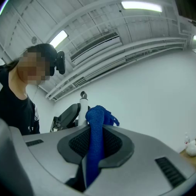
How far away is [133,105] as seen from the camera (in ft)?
2.605

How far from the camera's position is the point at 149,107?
640 millimetres

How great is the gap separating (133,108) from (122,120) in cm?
23.1

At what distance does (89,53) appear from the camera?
3.872 feet

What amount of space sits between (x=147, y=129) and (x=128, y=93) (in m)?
0.623

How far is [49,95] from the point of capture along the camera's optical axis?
2.130m

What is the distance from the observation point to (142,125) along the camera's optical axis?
0.587 metres

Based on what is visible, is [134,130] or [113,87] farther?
[113,87]

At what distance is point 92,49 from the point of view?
1082 mm

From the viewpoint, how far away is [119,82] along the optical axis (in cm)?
116.9

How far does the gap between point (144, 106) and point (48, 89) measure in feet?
10.580

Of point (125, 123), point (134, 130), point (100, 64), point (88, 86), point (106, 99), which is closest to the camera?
point (134, 130)

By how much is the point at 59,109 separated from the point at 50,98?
2.727 feet

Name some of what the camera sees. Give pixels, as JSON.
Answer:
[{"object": "handle", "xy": [83, 94]}, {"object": "cloth", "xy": [94, 134]}]

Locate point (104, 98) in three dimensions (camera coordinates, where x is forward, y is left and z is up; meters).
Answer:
(1.158, -0.119, -0.004)

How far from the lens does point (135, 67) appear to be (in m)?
1.184

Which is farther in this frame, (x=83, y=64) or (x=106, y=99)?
(x=83, y=64)

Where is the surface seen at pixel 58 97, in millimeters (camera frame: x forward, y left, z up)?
(2404, 1831, 2)
